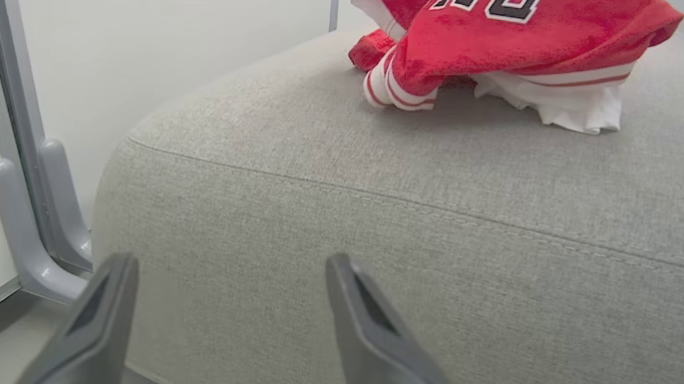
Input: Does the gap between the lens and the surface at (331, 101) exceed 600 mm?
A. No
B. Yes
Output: A
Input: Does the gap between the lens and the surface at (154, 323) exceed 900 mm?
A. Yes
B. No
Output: B
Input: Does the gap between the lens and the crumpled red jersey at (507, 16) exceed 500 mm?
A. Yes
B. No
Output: B
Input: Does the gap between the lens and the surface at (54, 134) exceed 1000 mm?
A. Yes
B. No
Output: B
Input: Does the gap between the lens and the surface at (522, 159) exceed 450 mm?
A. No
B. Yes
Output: A
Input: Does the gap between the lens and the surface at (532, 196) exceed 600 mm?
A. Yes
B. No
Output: B
